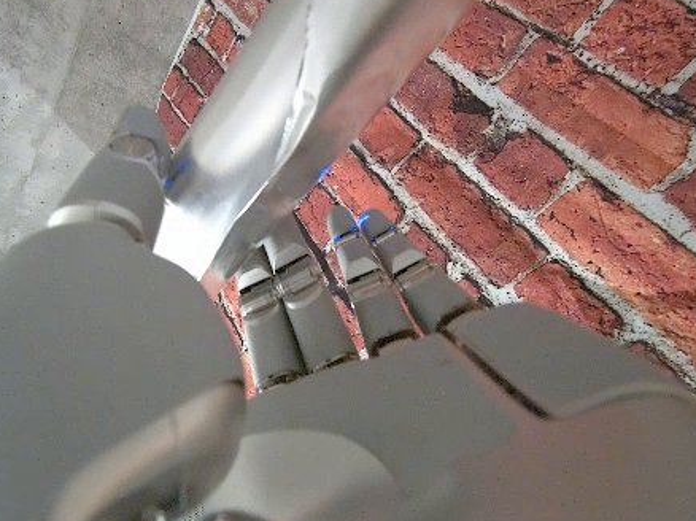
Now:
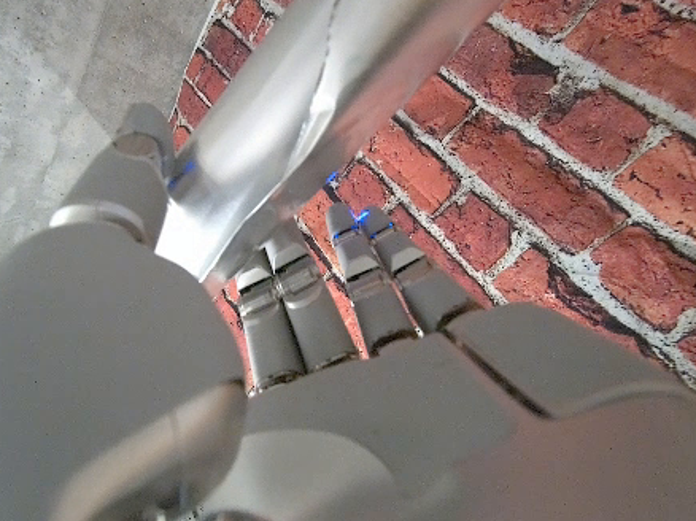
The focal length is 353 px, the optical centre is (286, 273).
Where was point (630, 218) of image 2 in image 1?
[549, 255]
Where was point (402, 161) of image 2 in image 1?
[356, 188]
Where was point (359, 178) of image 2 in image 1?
[318, 202]
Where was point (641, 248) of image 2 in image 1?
[557, 284]
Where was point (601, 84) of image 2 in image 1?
[528, 128]
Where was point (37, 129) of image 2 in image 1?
[15, 141]
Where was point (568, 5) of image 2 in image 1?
[502, 51]
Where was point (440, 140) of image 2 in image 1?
[389, 170]
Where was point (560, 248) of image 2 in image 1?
[488, 280]
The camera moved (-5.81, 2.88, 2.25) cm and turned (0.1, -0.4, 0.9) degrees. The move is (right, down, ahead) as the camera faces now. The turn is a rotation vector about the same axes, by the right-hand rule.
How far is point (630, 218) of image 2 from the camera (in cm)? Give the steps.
Same point in image 1: (549, 255)
Lens distortion: small
With the camera's turn undone = (549, 255) rotated by (-0.1, 0.4, -0.9) degrees = (553, 251)
Shift in x = 553 - 630 = -77 px
Pixels from centre = 553 - 286 = 267 px
Depth = (focal length · move right - pixels from centre · move ahead) / shift = (353 · (-5.81) - 267 · 2.25) / (-77) = (-2050.93 - 600.75) / (-77) = -2651.68 / (-77) = 34.4 cm
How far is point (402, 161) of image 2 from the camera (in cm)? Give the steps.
Same point in image 1: (356, 188)
Lens distortion: small, but non-square pixels can throw off triangulation
Estimated depth ≈ 49.1 cm
